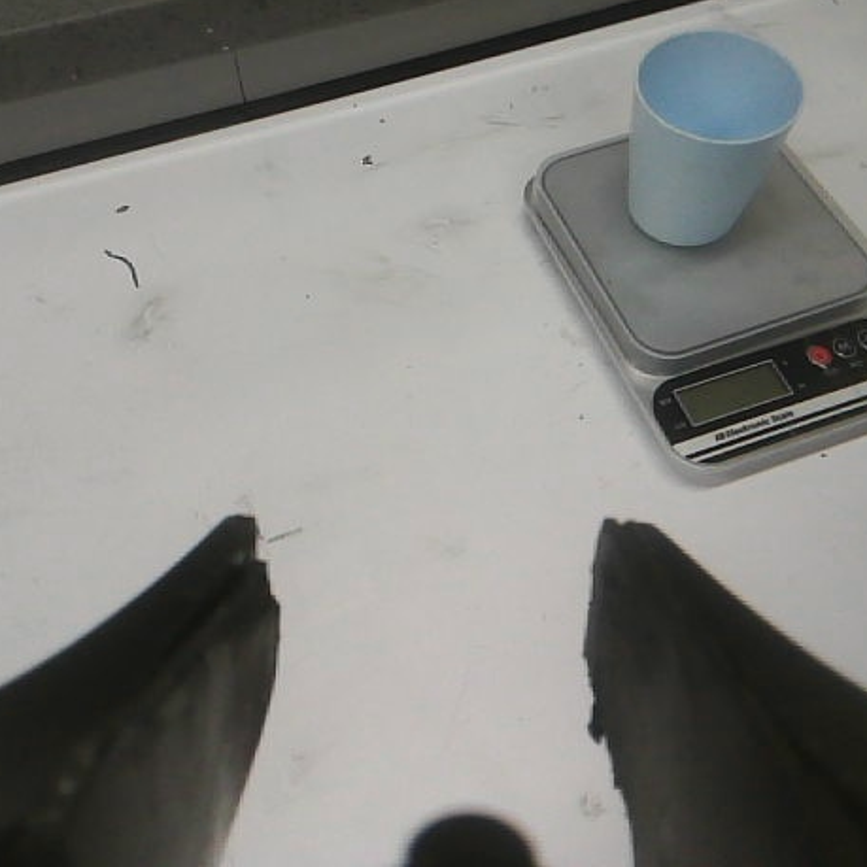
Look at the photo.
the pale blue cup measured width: 6.9 centimetres
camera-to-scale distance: 45.8 centimetres
